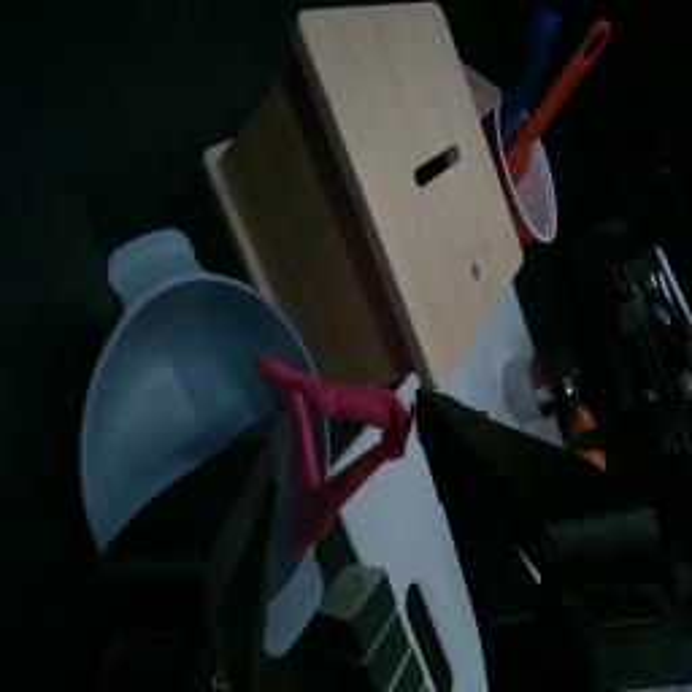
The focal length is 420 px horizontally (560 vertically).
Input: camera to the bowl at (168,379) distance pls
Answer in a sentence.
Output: I'd estimate 21.9 cm.
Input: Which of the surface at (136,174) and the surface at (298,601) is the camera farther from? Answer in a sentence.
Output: The surface at (136,174) is further away.
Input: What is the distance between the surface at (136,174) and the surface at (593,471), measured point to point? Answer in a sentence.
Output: I get 23.8 cm.
